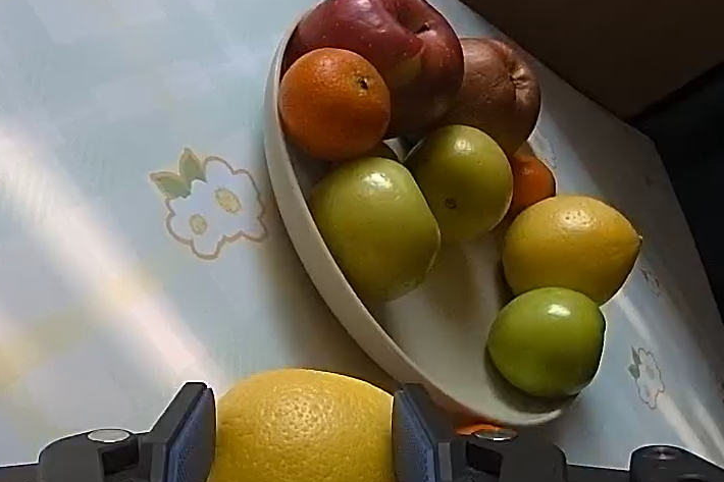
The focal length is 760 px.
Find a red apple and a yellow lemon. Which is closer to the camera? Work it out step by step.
Red apple: at (380, 21), depth: about 26.8 cm
Yellow lemon: at (573, 243), depth: about 31.5 cm
Compare the depths: 26.8 < 31.5
Closer to the camera: red apple
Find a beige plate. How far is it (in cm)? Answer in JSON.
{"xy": [426, 334], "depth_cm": 29.2}
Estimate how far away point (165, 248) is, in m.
0.23
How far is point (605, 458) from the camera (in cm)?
35.0
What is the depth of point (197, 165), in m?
0.26
